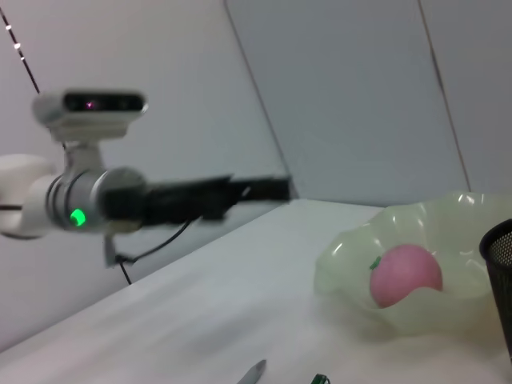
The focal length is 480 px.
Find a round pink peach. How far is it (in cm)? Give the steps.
Position in the image: (405, 274)
Endpoints: (369, 283), (437, 262)
Size in the image = sqrt((437 - 369)**2 + (283 - 262)**2) = 71 px
Physical size ~ 6.3 cm
Distance from the camera = focal length * physical size / size in the image = 480 * 6.3 / 71 = 42.6 cm
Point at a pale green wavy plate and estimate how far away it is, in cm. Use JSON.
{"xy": [351, 264], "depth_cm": 53.3}
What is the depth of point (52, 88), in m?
0.79
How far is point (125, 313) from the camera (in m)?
0.72
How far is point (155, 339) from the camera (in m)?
0.60
